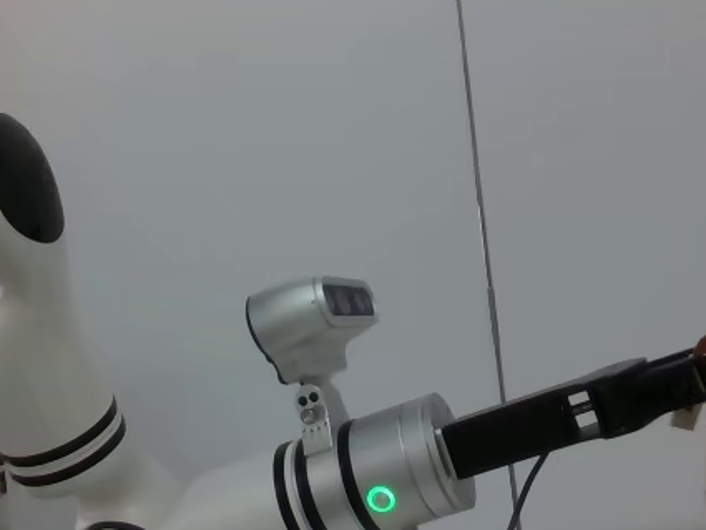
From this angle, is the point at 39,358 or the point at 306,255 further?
the point at 306,255

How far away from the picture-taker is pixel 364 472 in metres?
0.49

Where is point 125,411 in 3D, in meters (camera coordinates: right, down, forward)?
(-0.184, 0.118, 0.817)

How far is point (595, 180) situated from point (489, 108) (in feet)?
0.33

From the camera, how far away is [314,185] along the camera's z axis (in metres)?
0.80

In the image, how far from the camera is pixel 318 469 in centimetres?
50.2

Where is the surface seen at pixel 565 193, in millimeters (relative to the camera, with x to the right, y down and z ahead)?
(168, -56, 792)

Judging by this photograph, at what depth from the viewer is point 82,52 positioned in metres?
0.81

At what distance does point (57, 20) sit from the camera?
0.81 meters

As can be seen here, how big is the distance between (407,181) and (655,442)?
0.28 m

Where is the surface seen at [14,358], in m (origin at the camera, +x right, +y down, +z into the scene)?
(-0.162, 0.044, 0.486)

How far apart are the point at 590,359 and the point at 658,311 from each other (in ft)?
0.21

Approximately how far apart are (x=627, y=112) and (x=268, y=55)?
28.7 centimetres

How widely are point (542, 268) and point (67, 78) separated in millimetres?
408

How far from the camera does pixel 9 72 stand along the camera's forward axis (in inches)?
31.95

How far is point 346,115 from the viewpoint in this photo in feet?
2.61

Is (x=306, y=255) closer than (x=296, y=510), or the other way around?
(x=296, y=510)

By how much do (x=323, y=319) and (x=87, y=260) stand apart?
37.8 cm

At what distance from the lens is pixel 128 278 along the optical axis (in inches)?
31.99

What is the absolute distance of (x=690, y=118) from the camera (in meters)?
0.79

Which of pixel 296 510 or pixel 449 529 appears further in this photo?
pixel 449 529
